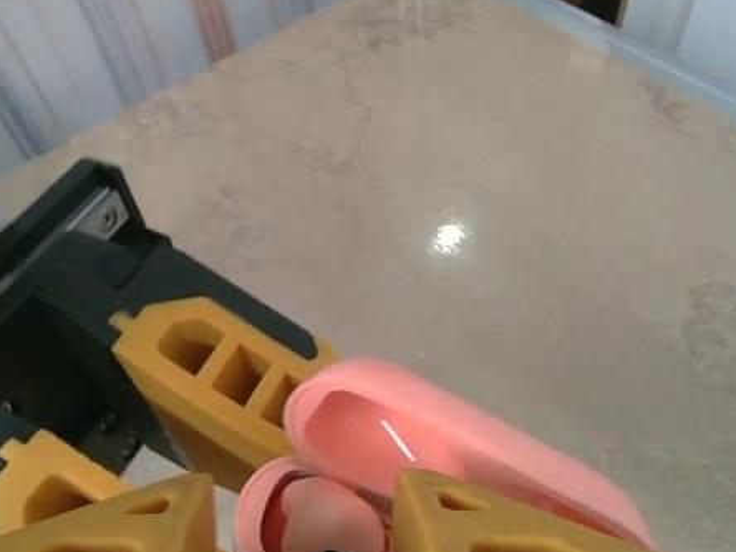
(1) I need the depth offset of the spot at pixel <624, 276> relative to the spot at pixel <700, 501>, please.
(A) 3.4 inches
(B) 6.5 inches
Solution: A
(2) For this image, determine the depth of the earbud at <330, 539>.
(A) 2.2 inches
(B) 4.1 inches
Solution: B
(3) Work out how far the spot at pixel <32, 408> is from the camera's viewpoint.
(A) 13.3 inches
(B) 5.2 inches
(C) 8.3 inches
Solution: B
